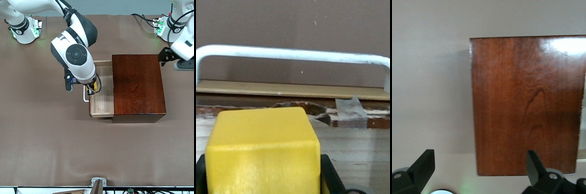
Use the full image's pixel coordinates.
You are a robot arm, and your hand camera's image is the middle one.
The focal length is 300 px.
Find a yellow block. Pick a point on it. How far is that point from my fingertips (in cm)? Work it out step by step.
Where the fingertips would meet: at (265, 167), depth ≈ 16.4 cm
Yellow block: at (262, 180), depth ≈ 12.6 cm
Ahead = object depth − fingertip depth = 12.6 − 16.4 = -3.8 cm
Right of the fingertips ≈ 0.1 cm
Down from the fingertips ≈ -0.8 cm
Straight-line distance = √(ahead² + right² + down²) = √((-3.8)² + 0.1² + (-0.8)²) = 3.9 cm
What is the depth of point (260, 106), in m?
0.194
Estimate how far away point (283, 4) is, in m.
0.362
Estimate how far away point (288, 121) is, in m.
0.150
